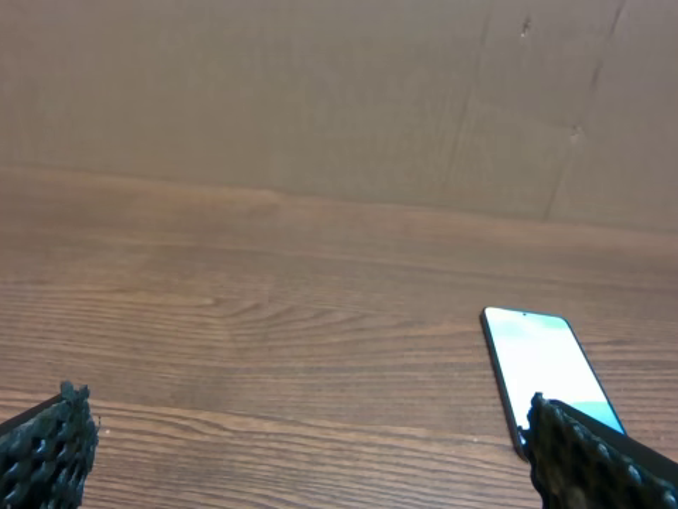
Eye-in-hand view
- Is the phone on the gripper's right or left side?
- right
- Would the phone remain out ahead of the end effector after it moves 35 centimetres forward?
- no
